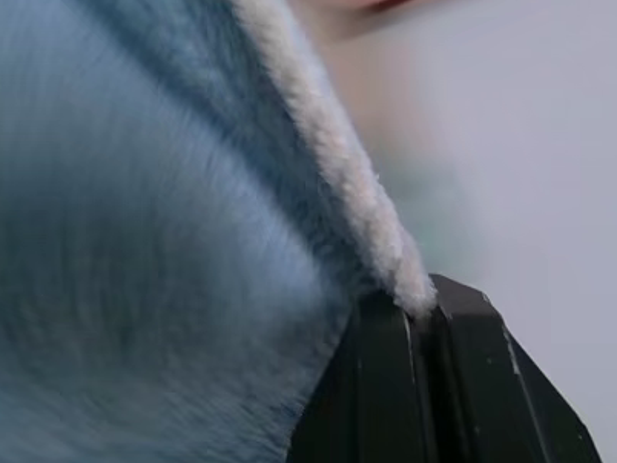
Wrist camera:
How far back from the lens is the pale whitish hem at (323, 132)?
about 7.7 cm
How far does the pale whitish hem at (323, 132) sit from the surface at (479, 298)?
about 3.4 cm
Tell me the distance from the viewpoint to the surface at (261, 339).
about 9.1 cm
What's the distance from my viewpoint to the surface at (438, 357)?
about 7.5 cm
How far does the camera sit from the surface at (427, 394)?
about 7.0 cm
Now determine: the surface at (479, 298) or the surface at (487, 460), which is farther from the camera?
the surface at (479, 298)
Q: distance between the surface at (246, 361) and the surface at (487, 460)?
about 4.2 cm
